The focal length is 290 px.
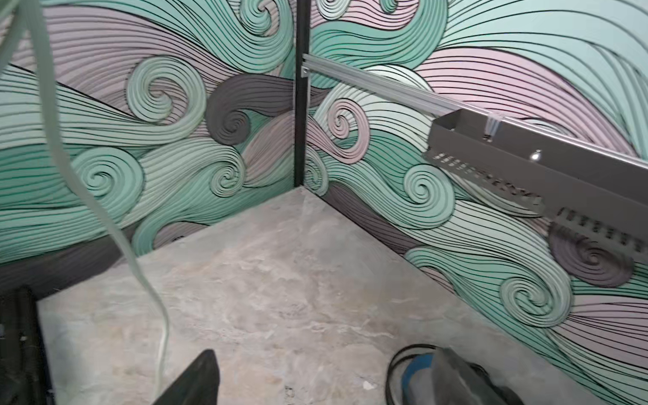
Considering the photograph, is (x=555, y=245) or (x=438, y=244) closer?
(x=555, y=245)

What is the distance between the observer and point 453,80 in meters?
0.568

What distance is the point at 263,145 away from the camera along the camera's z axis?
35.21 inches

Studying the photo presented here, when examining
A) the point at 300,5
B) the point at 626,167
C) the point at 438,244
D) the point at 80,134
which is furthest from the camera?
the point at 300,5

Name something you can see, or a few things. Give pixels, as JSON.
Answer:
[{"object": "whitish cable", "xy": [98, 213]}, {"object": "blue inner band", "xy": [410, 370]}]

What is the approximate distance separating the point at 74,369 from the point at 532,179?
0.782 metres

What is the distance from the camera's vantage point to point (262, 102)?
825 millimetres

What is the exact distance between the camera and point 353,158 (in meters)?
0.841

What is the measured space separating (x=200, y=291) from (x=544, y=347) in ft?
2.416

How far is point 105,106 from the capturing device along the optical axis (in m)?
0.585

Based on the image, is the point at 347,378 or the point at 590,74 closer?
the point at 590,74

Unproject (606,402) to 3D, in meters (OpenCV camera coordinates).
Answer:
(0.518, 0.344, 0.530)

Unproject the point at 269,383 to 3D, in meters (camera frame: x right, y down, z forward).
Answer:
(-0.096, 0.299, 0.511)

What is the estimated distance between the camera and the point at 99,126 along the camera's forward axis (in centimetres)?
59.3

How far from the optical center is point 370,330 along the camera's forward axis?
607 mm

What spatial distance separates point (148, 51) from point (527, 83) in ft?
2.363

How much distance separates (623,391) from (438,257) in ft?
1.243

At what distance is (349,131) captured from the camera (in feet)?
2.682
